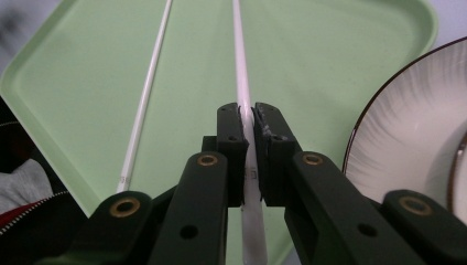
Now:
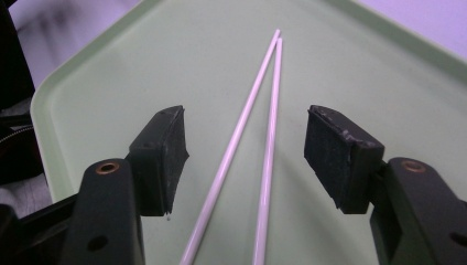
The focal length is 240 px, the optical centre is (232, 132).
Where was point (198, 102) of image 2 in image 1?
[127, 43]
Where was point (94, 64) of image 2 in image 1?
[46, 48]
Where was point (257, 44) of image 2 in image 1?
out of view
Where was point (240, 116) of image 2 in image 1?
[156, 41]
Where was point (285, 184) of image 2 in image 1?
[190, 69]
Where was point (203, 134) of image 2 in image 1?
[134, 62]
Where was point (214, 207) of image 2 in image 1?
[148, 101]
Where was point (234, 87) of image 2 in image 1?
[150, 26]
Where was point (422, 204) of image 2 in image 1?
on the gripper
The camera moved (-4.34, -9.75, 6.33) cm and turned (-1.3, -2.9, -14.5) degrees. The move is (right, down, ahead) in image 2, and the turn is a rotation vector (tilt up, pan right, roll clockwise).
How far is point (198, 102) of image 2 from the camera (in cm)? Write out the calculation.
Same point in image 1: (127, 43)
Lens distortion: small
Corrected for the turn = (127, 43) rotated by (1.3, 2.9, 14.5) degrees = (166, 17)
Parallax in y = 17 − 102 = -85 px
Pixels from centre = 17 − 132 = -115 px
Depth = (focal length × move down − pixels from centre × move ahead) / parallax = (240 × (-9.75) − (-115) × 6.33) / (-85) = (-2340 − (-727.95)) / (-85) = -1612.05 / (-85) = 19.0 cm
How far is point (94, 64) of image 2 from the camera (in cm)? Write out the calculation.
Same point in image 1: (46, 48)
Lens distortion: small
Corrected for the turn = (46, 48) rotated by (1.3, 2.9, 14.5) degrees = (89, 3)
Parallax in y = 3 − 64 = -61 px
Pixels from centre = 3 − 132 = -129 px
Depth = (focal length × move down − pixels from centre × move ahead) / parallax = (240 × (-9.75) − (-129) × 6.33) / (-61) = (-2340 − (-816.57)) / (-61) = -1523.43 / (-61) = 25.0 cm
